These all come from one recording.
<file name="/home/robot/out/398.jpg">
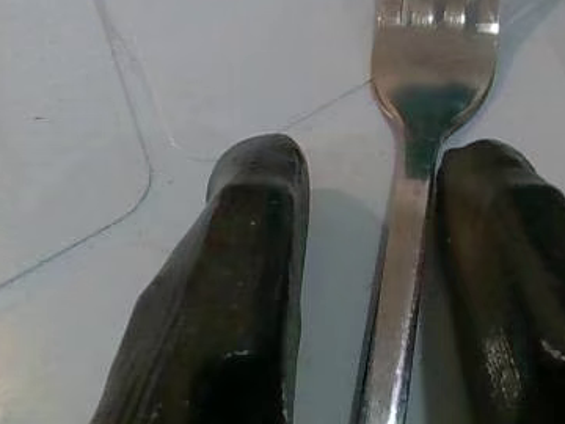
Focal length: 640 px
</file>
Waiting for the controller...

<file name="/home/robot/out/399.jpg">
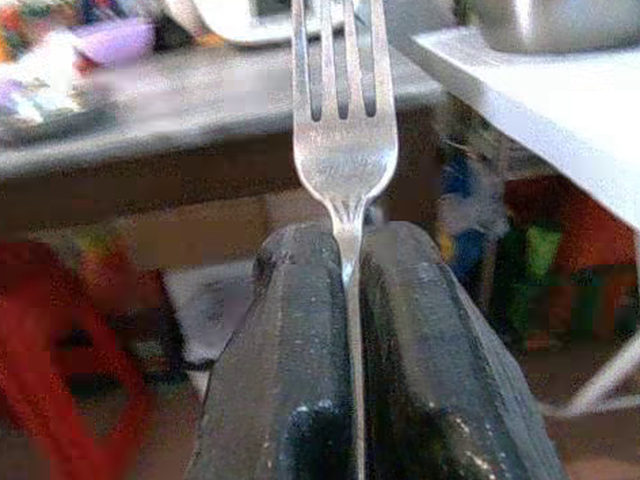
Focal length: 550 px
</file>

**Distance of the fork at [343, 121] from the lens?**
125 mm.

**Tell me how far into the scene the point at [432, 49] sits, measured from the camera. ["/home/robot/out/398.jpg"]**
115 mm.

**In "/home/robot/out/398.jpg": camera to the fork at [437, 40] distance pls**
116 mm.

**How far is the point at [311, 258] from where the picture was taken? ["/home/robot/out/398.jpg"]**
97 mm.

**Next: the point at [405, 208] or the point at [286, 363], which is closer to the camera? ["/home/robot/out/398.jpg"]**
The point at [286, 363].

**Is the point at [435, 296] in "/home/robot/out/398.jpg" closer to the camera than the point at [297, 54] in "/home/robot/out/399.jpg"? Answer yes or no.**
Yes.

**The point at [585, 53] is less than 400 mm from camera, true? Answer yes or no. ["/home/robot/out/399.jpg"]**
No.

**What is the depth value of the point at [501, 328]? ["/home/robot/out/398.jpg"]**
72 mm.

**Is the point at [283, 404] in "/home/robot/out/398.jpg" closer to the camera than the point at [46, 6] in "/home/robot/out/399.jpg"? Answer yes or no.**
Yes.

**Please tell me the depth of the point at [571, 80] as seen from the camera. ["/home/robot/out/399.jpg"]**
556 mm.

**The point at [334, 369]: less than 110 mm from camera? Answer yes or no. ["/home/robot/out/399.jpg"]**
Yes.

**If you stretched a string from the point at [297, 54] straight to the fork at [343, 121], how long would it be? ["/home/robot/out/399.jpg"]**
27 mm.

